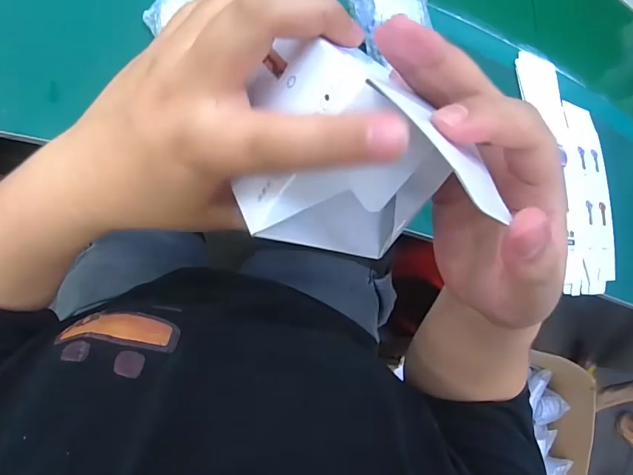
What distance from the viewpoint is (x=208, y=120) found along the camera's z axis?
149mm

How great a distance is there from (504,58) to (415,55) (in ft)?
1.507

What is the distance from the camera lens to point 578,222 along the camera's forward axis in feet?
1.648

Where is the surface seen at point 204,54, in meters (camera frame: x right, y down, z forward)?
(-0.035, -0.062, 0.140)

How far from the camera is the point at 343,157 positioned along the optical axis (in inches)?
4.98

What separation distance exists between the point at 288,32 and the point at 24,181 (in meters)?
0.156

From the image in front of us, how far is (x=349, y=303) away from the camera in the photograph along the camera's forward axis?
0.594 metres

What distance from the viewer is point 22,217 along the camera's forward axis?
18.6 cm

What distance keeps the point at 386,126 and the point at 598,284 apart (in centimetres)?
52.5

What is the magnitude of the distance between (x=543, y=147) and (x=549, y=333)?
1.361 meters

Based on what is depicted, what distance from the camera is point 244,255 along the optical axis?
59.9cm

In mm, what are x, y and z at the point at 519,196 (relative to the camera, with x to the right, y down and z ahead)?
(81, -17, 167)

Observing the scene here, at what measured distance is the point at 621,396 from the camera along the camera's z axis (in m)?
1.021

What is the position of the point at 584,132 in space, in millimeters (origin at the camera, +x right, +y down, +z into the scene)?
(372, -144, 532)

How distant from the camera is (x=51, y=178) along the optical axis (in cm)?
18.7

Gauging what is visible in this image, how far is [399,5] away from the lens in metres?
0.416
